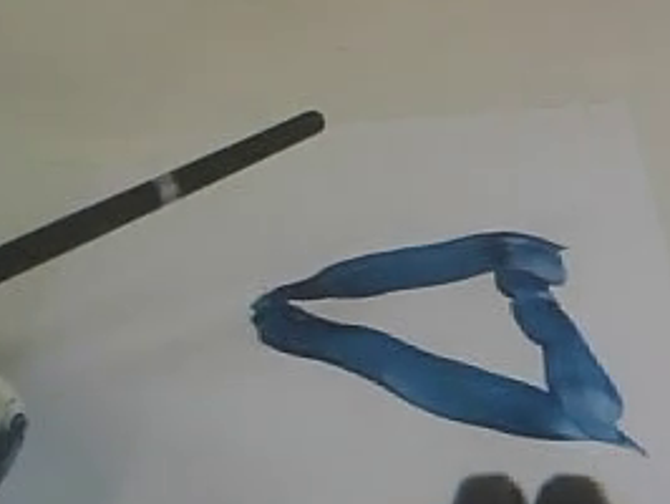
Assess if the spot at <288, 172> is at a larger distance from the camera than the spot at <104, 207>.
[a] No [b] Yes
[b]

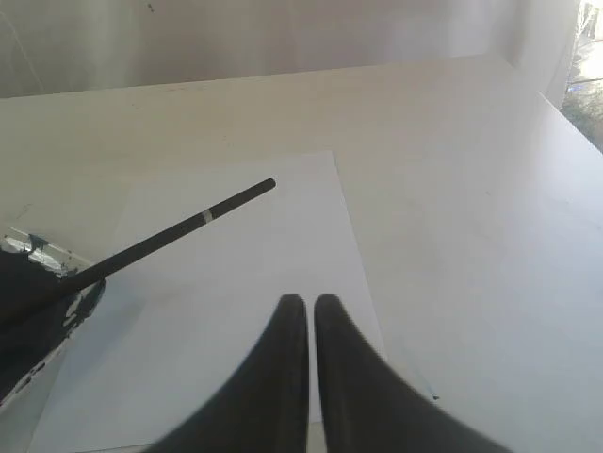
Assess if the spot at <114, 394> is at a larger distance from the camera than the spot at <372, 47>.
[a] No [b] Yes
[a]

